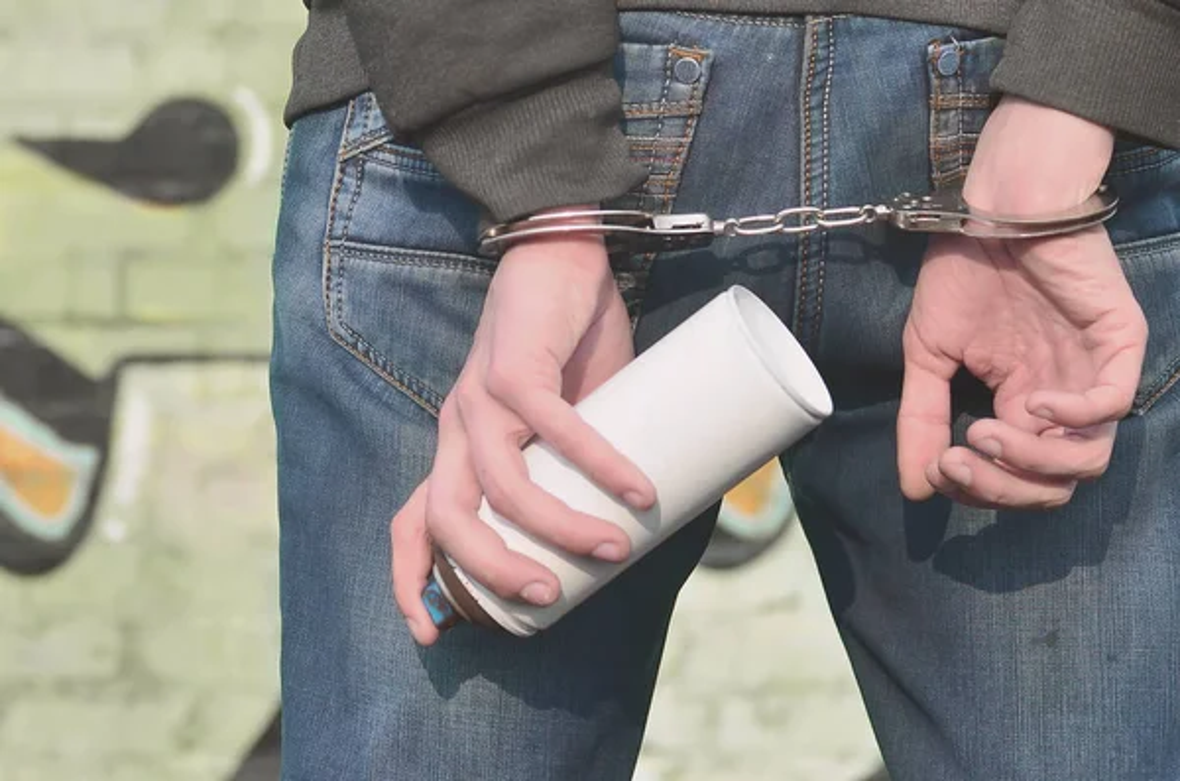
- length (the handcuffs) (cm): 23.7
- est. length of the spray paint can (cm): 16.1
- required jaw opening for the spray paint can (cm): 5.7
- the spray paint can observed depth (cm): 73.0
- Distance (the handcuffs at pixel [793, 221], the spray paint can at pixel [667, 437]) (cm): 11.0
